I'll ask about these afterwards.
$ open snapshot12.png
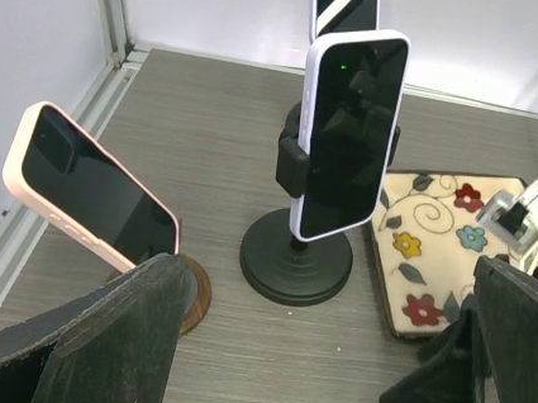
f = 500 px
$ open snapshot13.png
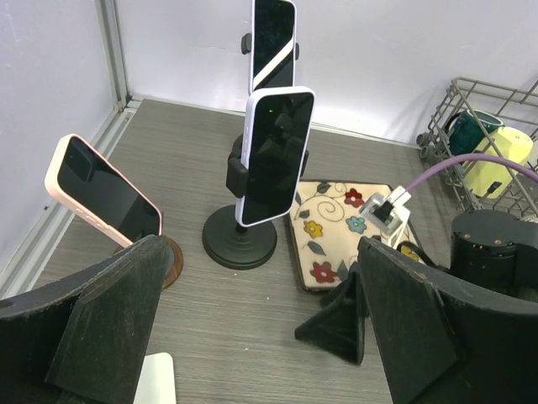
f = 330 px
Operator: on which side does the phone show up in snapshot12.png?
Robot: left
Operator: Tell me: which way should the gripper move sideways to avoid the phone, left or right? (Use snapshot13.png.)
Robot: right
